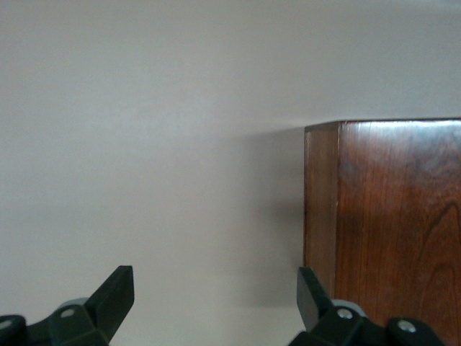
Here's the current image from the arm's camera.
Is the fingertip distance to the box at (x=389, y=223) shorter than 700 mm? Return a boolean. true
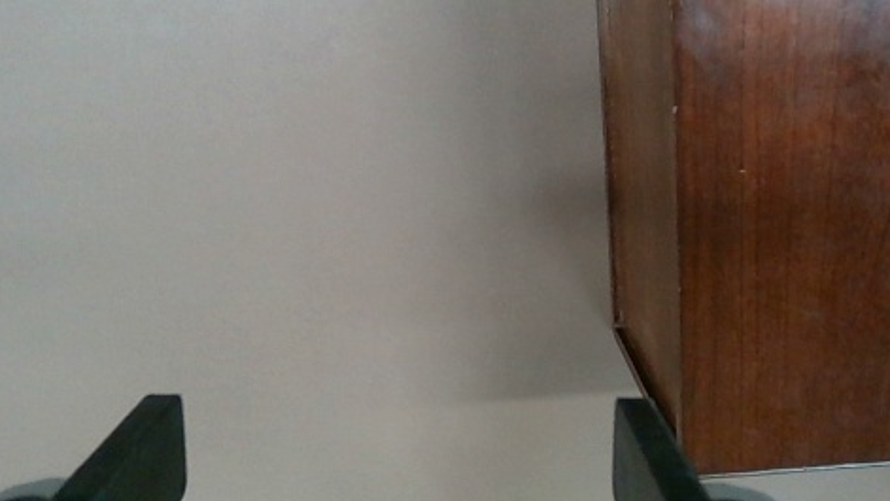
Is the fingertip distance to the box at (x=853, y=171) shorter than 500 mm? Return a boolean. true
